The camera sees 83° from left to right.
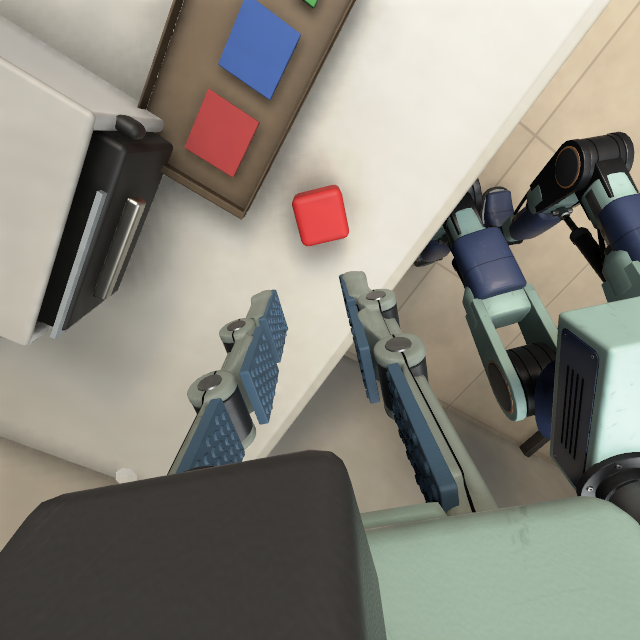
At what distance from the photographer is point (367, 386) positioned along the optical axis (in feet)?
0.41

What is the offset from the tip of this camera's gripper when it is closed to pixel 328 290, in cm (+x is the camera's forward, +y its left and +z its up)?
(25.9, -1.4, 3.5)

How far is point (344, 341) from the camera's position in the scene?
0.47 m

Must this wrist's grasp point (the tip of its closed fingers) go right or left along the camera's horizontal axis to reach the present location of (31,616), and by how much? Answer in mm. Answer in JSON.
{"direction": "left", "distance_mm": 16}

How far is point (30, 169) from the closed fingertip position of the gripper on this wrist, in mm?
223

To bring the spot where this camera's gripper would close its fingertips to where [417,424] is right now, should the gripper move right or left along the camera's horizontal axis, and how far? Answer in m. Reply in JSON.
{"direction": "right", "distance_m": 0.026}

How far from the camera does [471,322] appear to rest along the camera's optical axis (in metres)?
0.65

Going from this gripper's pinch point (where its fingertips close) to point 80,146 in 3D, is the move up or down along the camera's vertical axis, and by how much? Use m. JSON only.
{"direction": "up", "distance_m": 0.112}

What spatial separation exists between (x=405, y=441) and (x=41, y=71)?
1.040 feet

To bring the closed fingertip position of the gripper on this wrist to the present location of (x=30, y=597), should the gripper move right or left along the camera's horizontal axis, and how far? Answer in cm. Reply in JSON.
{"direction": "left", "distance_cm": 1.7}

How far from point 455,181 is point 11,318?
422mm

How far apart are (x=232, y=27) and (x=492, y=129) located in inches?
10.04

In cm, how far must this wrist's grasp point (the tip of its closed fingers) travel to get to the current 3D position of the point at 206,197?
23.7

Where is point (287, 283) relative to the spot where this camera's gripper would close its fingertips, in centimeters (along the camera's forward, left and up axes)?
(25.4, 3.5, 4.3)

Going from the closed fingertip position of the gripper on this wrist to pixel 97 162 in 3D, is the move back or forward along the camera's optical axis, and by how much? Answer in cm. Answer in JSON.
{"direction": "forward", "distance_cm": 8.4}

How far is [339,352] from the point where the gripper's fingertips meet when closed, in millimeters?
305

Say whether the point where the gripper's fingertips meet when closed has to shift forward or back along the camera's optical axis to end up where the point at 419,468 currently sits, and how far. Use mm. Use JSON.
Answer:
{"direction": "back", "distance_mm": 86}

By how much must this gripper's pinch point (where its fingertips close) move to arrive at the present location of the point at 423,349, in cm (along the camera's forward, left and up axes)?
(-6.3, -3.5, -0.9)

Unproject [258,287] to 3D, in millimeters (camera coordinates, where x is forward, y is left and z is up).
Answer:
(428, 73, 38)

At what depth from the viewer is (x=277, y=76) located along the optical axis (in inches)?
12.25
